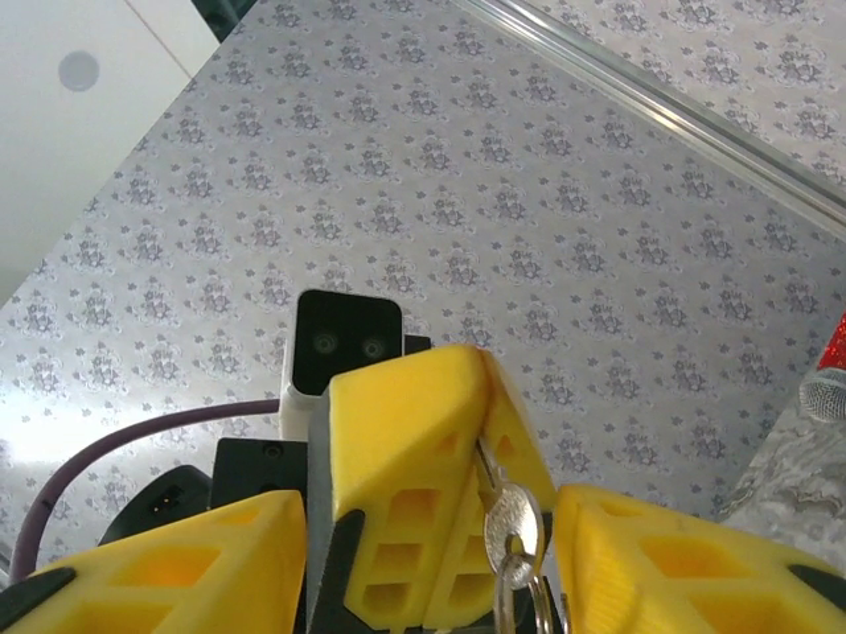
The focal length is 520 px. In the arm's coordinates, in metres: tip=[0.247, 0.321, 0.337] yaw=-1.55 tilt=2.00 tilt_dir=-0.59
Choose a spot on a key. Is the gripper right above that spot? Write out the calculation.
Key: pixel (509, 523)
Going straight down, the gripper lands at: (430, 512)
Error right in the picture ~ 0.008 m
Error up in the picture ~ -0.003 m
Picture right, in the arm's axes = (cos(yaw), sin(yaw)) = (cos(-1.55), sin(-1.55)) = (0.021, -1.000)
Picture up, in the arm's axes = (-sin(yaw), cos(yaw)) = (1.000, 0.021)
Move = error right * picture right + error up * picture up = 0.008 * (0.021, -1.000) + (-0.003) * (1.000, 0.021) = (-0.003, -0.008) m
New position = tip + move = (0.247, 0.321) + (-0.003, -0.008) = (0.244, 0.313) m
Distance to move = sqrt((-0.003)**2 + (-0.008)**2) = 0.009 m
Lined up (within 0.02 m)? 0.009 < 0.02, so yes
